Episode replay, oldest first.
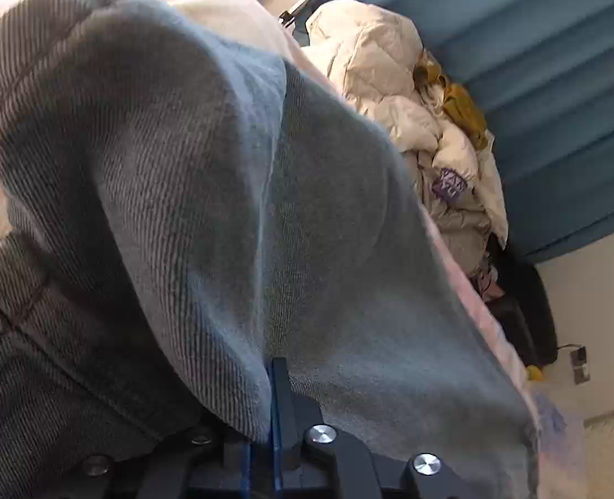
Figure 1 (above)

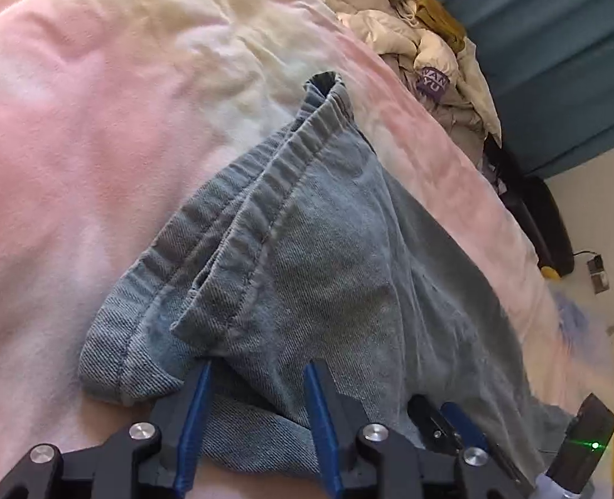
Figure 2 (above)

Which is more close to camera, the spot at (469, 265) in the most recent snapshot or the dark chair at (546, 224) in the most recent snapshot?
The spot at (469, 265) in the most recent snapshot
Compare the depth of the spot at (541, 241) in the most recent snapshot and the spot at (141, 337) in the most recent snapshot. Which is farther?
The spot at (541, 241) in the most recent snapshot
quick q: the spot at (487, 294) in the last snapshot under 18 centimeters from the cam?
No
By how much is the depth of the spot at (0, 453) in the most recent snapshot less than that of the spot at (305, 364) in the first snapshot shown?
8.9 centimeters
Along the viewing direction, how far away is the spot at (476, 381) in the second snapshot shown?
Approximately 25.0 centimeters
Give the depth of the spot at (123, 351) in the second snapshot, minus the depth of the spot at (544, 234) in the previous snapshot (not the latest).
-144.6 centimeters
